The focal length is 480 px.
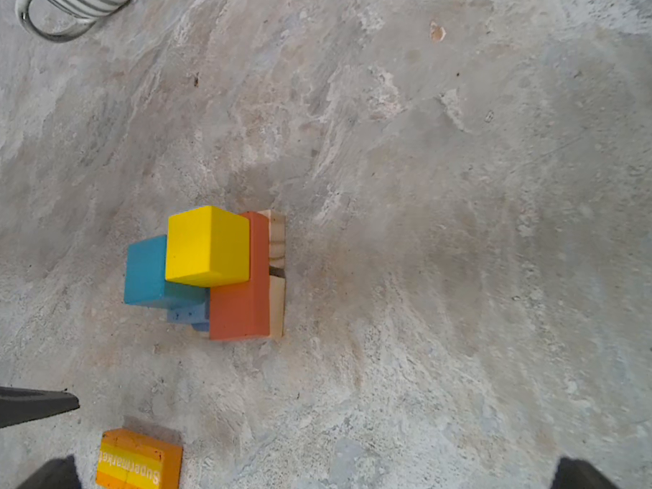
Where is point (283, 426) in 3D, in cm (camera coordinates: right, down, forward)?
(-2.3, 8.6, 25.4)

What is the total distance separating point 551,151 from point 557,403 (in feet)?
0.31

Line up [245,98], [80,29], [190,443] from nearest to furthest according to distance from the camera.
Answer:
[190,443] → [245,98] → [80,29]

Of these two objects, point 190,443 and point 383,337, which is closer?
point 383,337

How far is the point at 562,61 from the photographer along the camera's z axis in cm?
21.1

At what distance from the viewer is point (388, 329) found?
233 millimetres

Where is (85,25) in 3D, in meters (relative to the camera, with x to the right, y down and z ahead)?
(-0.208, -0.175, 0.398)

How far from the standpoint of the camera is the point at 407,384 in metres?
0.22

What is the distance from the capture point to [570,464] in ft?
0.30

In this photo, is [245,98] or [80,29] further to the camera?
[80,29]

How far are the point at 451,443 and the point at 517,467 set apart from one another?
2.6 cm

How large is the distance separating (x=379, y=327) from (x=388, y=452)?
0.166ft

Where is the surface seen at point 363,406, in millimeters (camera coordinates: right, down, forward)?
(17, 71, 233)

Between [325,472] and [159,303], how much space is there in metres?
0.11

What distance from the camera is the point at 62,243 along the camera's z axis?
39.0 cm

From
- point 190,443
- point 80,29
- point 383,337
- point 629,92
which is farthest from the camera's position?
point 80,29

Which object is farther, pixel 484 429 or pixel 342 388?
pixel 342 388

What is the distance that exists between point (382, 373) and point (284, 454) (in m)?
0.07

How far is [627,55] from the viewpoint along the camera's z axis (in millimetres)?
198

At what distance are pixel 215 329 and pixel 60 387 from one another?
18.3 centimetres

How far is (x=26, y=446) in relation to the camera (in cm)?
36.6

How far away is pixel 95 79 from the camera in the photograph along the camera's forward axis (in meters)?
0.41

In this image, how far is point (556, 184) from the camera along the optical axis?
205 mm
